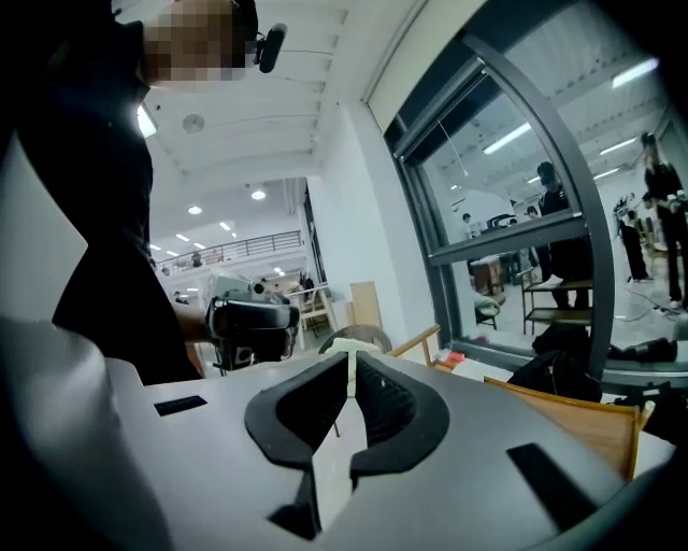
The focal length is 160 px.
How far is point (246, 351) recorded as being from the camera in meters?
0.192

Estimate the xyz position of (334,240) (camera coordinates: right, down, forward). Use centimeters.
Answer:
(-20.2, -42.9, 209.0)

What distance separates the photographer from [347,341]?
1191mm

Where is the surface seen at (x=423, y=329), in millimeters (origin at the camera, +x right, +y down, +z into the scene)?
(484, 377, 1004)

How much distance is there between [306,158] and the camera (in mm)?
2030

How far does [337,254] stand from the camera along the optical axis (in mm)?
2136

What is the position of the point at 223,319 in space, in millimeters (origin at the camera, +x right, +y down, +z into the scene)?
(-167, 60, 178)

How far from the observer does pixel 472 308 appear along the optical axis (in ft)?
3.825

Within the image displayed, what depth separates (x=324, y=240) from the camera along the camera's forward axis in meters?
2.718

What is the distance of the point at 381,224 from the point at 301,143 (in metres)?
1.853

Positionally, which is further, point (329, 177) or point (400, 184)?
point (329, 177)

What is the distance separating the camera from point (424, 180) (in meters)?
1.054

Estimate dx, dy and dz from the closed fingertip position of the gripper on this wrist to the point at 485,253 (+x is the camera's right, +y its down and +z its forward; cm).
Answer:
(67.0, -15.1, 55.8)

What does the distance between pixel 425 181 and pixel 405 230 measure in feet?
1.459

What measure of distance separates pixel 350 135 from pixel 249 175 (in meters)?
1.554

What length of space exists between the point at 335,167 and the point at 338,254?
40.34 inches

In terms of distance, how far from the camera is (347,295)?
2.036 meters

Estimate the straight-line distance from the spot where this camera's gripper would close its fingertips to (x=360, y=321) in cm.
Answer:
171.7

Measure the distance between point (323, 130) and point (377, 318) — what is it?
7.153 ft

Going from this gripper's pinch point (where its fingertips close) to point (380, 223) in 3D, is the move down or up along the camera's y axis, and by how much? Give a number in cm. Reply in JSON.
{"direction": "up", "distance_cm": 37.5}

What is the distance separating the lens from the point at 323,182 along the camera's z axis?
2.058 m

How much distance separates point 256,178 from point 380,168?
69.59 inches

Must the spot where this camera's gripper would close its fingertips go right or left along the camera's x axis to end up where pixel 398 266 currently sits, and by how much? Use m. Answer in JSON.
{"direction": "right", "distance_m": 0.305}

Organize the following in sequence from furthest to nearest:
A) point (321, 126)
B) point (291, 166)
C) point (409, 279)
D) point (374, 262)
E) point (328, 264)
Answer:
point (328, 264), point (291, 166), point (321, 126), point (374, 262), point (409, 279)

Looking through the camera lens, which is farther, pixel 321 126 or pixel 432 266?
pixel 321 126

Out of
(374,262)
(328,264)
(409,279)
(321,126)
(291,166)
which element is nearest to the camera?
(409,279)

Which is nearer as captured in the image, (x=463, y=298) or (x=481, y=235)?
(x=481, y=235)
